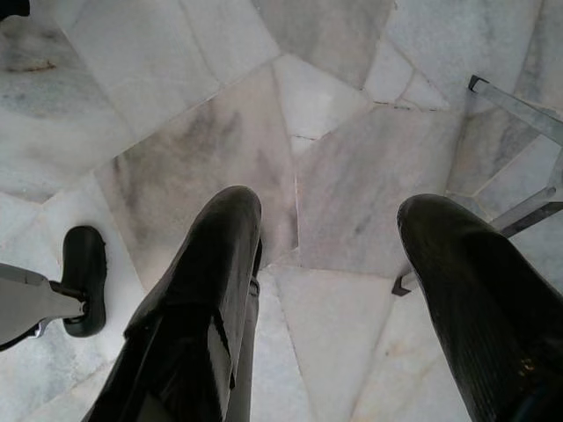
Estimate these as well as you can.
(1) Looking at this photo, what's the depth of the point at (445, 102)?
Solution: The camera is 0.663 metres from the point at (445, 102).
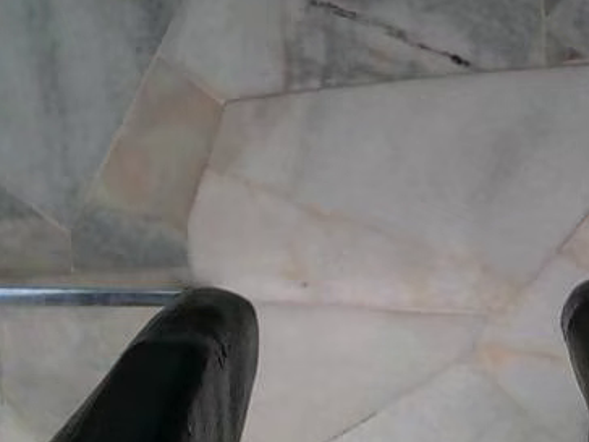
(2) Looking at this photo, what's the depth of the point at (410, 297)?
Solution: The camera is 0.704 metres from the point at (410, 297).
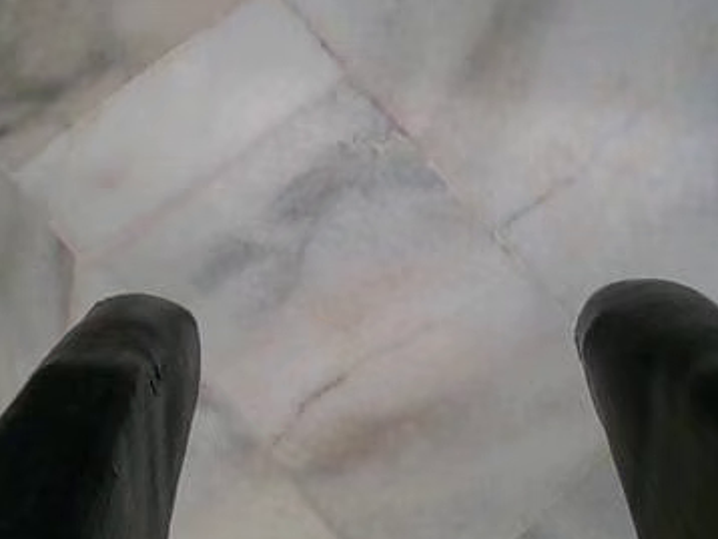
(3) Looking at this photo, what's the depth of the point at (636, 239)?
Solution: The camera is 0.658 metres from the point at (636, 239).
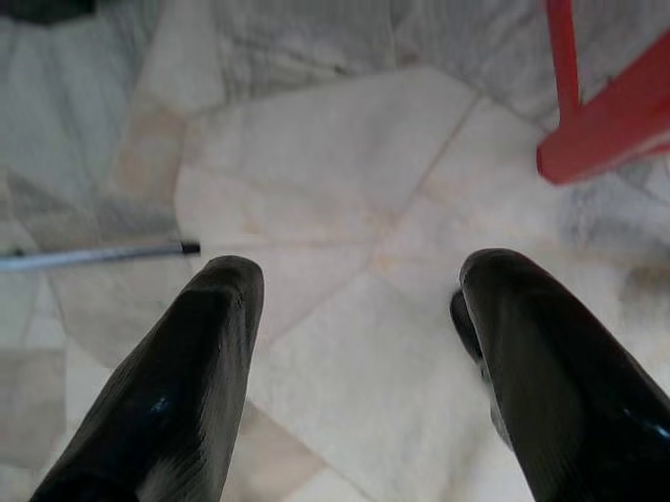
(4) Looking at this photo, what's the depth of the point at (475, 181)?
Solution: The camera is 0.643 metres from the point at (475, 181).
